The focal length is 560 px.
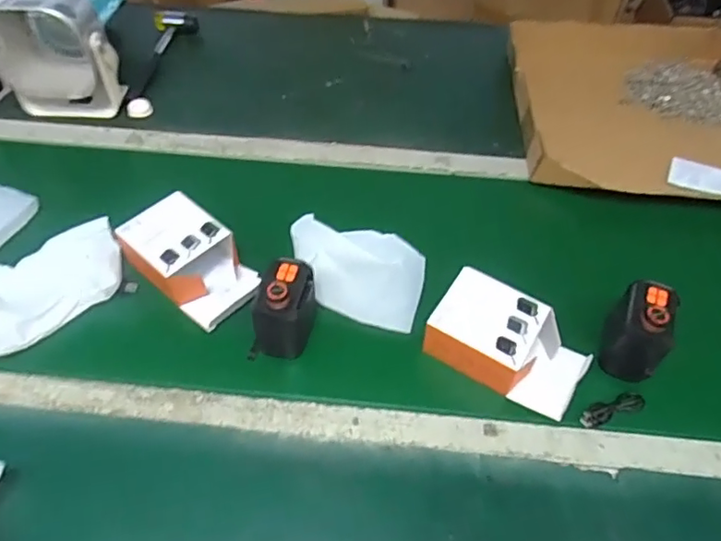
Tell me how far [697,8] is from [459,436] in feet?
5.409

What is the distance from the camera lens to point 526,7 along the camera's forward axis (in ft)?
5.160

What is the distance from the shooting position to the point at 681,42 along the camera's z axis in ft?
3.401

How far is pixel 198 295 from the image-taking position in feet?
2.243

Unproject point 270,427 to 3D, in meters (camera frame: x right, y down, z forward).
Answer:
(-0.097, 0.168, 0.601)

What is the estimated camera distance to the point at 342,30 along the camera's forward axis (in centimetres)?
110.5

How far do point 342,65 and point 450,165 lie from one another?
303mm

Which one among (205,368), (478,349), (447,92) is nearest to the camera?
(478,349)

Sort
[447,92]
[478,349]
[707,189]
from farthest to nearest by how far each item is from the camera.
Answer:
[447,92], [707,189], [478,349]

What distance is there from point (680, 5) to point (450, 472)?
1737 millimetres

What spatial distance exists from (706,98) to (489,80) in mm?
359

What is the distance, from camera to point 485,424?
2.002 ft

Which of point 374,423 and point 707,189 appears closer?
point 374,423

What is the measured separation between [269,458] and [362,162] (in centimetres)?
48.1

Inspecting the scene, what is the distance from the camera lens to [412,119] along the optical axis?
0.931m

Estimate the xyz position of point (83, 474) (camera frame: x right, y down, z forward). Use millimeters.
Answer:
(-274, 201, 556)

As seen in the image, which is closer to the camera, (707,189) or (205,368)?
(205,368)

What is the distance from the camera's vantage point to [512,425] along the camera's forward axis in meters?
0.610

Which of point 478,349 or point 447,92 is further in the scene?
point 447,92

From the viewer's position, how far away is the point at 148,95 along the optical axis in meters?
0.947

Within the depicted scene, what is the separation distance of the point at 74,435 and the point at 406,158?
0.580m

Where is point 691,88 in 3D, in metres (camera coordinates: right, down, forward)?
(0.554, -0.305, 0.938)

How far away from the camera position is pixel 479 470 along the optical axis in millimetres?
575
